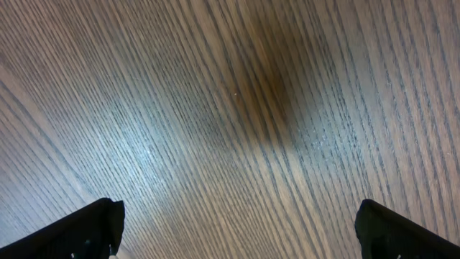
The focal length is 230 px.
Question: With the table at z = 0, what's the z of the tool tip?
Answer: 7.4 cm

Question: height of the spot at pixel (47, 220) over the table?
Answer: 0.0 cm

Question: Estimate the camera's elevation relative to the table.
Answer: 15.5 cm

